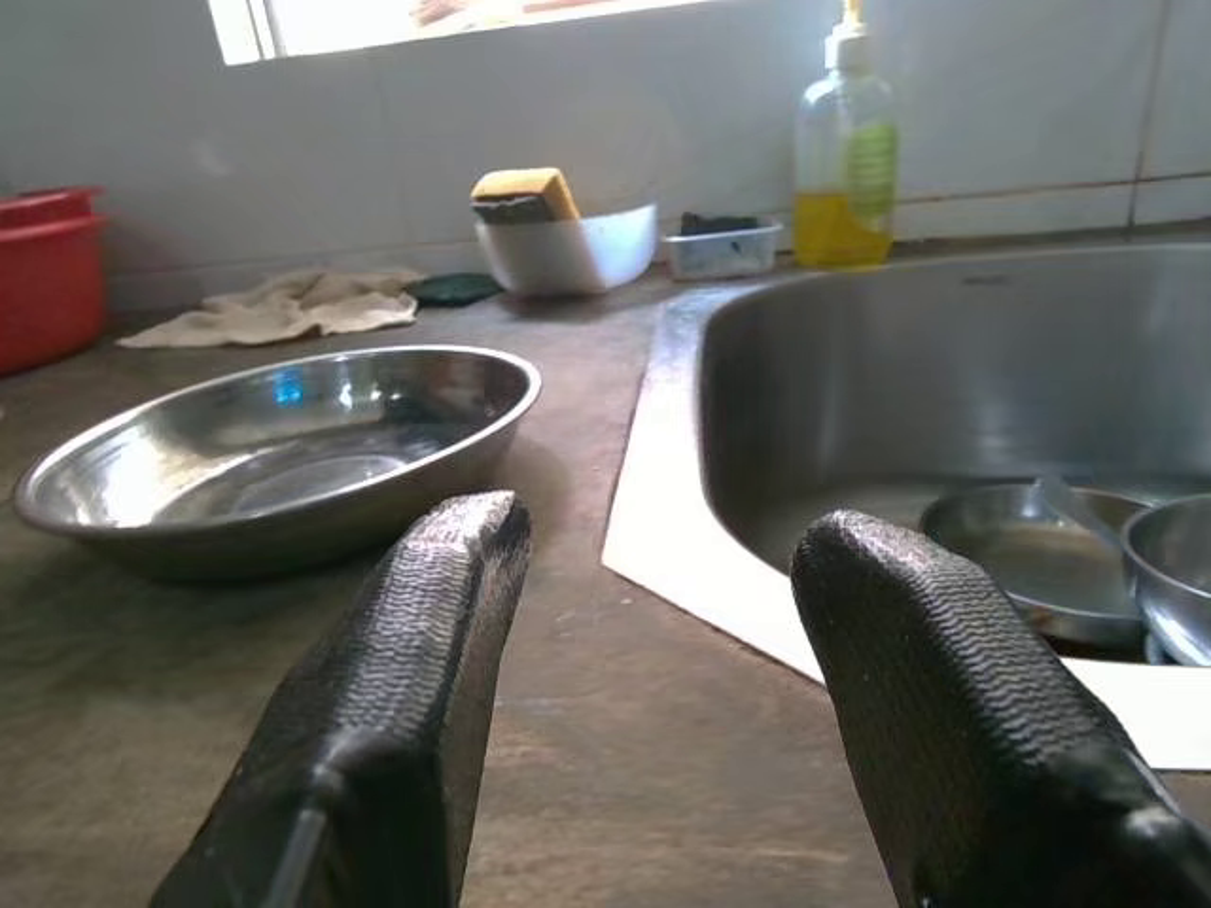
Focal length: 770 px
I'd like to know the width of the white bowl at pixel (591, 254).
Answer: 5.1 cm
